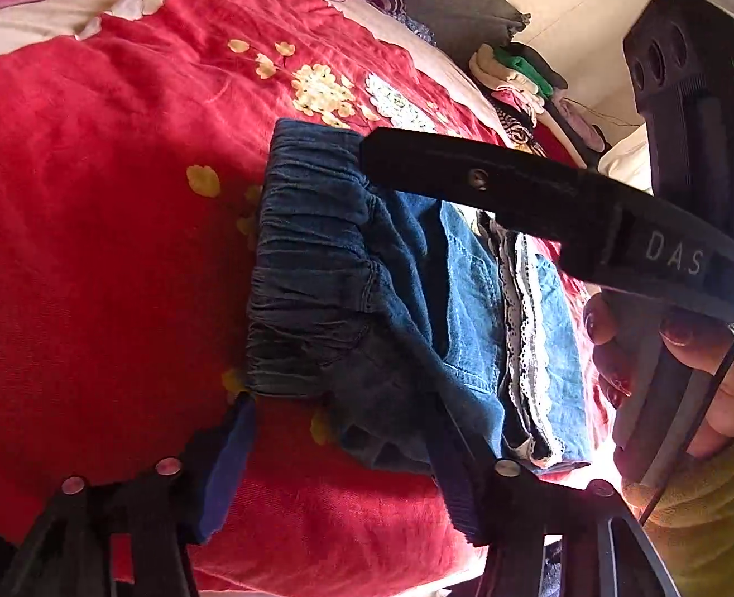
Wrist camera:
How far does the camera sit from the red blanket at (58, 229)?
0.083 metres
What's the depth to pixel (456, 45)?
1.615 metres
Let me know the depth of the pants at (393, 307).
0.101 metres
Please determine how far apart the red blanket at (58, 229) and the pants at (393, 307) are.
0.120 metres
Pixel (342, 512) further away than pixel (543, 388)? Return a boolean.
False
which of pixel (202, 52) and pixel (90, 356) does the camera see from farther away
Pixel (202, 52)
